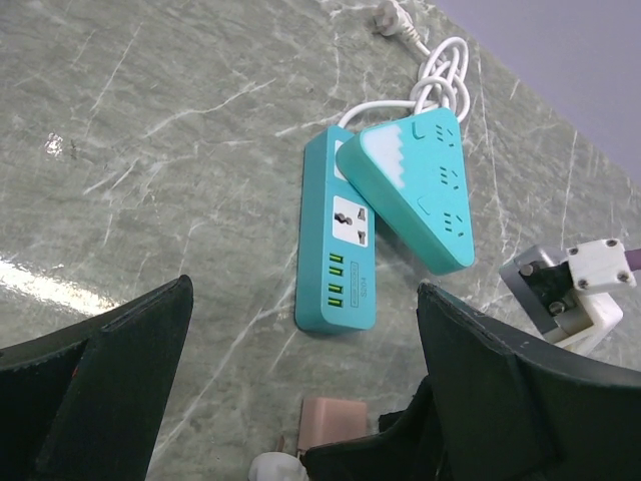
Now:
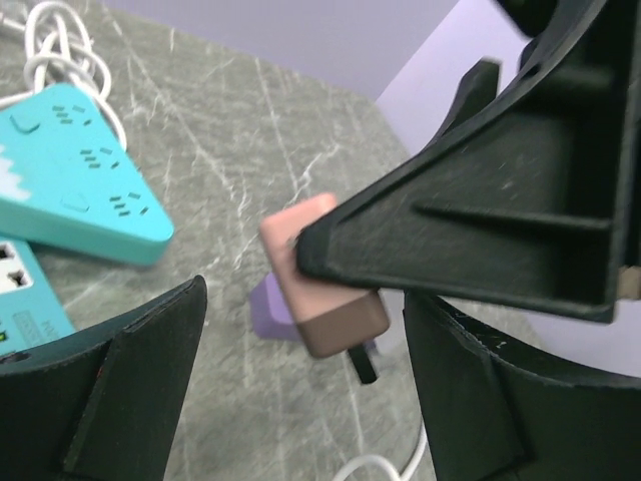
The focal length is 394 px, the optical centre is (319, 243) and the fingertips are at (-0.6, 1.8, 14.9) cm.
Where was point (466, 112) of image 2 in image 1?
out of view
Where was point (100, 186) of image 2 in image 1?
[442, 200]
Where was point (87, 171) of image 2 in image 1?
[439, 184]
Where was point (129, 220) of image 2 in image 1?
[449, 236]
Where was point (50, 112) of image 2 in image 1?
[434, 128]
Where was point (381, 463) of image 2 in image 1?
out of view
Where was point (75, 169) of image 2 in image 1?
[433, 179]
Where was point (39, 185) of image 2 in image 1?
[410, 181]
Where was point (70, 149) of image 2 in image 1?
[435, 162]
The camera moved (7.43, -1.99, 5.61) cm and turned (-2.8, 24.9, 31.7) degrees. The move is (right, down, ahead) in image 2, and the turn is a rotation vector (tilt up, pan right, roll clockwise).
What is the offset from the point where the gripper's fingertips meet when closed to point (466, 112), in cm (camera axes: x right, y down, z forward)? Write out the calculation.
In image 1: out of view, so can't triangulate
Depth by eye ~ 16.2 cm
Right of the camera = (x - centre x) * depth / focal length = (466 - 319) * 16.2 / 394 = 6.0 cm
Down from the camera = (y - centre y) * depth / focal length = (112 - 243) * 16.2 / 394 = -5.4 cm
Offset = (right, down, depth) - fingertips = (6.0, -5.4, 16.2) - (-0.6, 1.8, 14.9) = (6.6, -7.2, 1.3) cm
Is that point where the fingertips would close? no
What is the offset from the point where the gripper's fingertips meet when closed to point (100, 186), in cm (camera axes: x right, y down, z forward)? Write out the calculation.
In image 1: (442, 200)
Lens distortion: small
Corrected for the turn = (442, 200) rotated by (2.8, -24.9, -31.7) degrees = (230, 171)
Shift in x = 230 - 100 = 130 px
Pixels from centre = 230 - 319 = -89 px
Depth = (focal length * move right - pixels from centre * move ahead) / shift = (394 * 7.43 - (-89) * 5.61) / 130 = (2927.42 - (-499.29)) / 130 = 3426.71 / 130 = 26.4 cm
Right of the camera = (x - centre x) * depth / focal length = (100 - 319) * 26.4 / 394 = -14.7 cm
Down from the camera = (y - centre y) * depth / focal length = (186 - 243) * 26.4 / 394 = -3.8 cm
Offset = (right, down, depth) - fingertips = (-14.7, -3.8, 26.4) - (-0.6, 1.8, 14.9) = (-14.1, -5.6, 11.5) cm
Is that point where the fingertips would close? no
